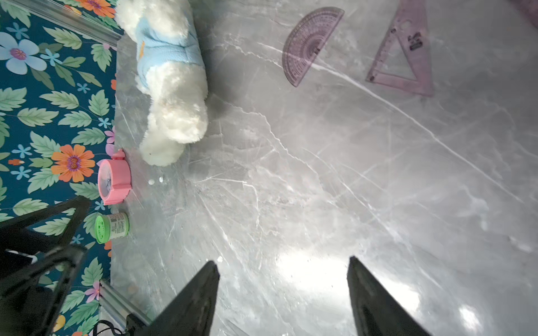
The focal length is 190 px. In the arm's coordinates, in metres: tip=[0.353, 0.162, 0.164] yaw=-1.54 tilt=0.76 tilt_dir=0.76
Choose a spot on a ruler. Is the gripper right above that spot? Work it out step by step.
Ruler: at (408, 29)
Going straight down, the gripper lands at: (347, 218)
Error right in the image ≈ 0.066 m
Error up in the image ≈ 0.191 m
Image right, in the arm's axes = (cos(yaw), sin(yaw)) = (cos(-1.54), sin(-1.54)) = (0.031, -1.000)
Image up, in the arm's axes = (-sin(yaw), cos(yaw)) = (1.000, 0.031)
Move = error right × image right + error up × image up = 0.066 × (0.031, -1.000) + 0.191 × (1.000, 0.031) = (0.193, -0.060) m
New position = tip + move = (0.353, 0.162) + (0.193, -0.060) = (0.546, 0.102) m
Distance to move = √(0.193² + (-0.060)²) = 0.202 m
Lined up (within 0.02 m)? 0.202 ≥ 0.02, so no
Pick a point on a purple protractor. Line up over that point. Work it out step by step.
Purple protractor: at (312, 30)
Going straight down, the gripper lands at: (347, 218)
Error right in the image ≈ -0.038 m
Error up in the image ≈ 0.229 m
Image right, in the arm's axes = (cos(yaw), sin(yaw)) = (cos(-1.54), sin(-1.54)) = (0.031, -1.000)
Image up, in the arm's axes = (-sin(yaw), cos(yaw)) = (1.000, 0.031)
Move = error right × image right + error up × image up = -0.038 × (0.031, -1.000) + 0.229 × (1.000, 0.031) = (0.228, 0.045) m
New position = tip + move = (0.353, 0.162) + (0.228, 0.045) = (0.581, 0.207) m
Distance to move = √(0.228² + 0.045²) = 0.232 m
Already lined up (within 0.02 m)? 0.232 ≥ 0.02, so no
